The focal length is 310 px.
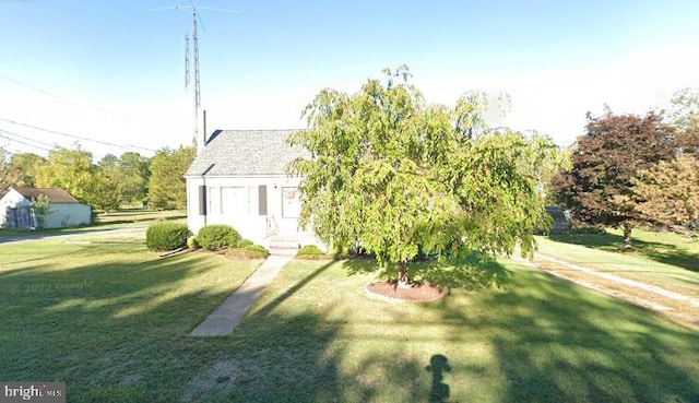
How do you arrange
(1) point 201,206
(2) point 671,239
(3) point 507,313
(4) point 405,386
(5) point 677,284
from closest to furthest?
(4) point 405,386 < (3) point 507,313 < (5) point 677,284 < (1) point 201,206 < (2) point 671,239

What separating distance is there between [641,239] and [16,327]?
32.9 meters

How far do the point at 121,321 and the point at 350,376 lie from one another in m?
5.51

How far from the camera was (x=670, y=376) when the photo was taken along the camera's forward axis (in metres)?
4.72

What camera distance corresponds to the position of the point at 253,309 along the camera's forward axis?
25.8 feet

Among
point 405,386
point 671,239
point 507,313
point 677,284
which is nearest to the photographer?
point 405,386

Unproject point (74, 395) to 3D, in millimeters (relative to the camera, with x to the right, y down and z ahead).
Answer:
(-3789, 2681, 4250)

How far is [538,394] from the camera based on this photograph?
4.29 metres

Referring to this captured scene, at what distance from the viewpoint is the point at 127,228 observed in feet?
94.6

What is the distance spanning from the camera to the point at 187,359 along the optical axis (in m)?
5.25

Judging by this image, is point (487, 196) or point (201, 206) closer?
point (487, 196)

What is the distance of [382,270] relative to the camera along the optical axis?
12.1 meters

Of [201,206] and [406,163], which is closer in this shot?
[406,163]

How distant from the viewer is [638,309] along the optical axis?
7754 mm

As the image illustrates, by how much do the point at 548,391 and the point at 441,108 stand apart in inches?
225

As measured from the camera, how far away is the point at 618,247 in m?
19.0

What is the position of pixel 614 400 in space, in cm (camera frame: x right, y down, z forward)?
(360, 270, 418)

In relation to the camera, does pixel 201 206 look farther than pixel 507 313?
Yes

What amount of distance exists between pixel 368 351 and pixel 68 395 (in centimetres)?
444

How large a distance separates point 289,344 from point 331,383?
1.56 m

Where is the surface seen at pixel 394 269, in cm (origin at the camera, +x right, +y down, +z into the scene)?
(176, 263, 1195)

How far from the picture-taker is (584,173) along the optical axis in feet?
53.1

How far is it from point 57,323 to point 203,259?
7191 mm
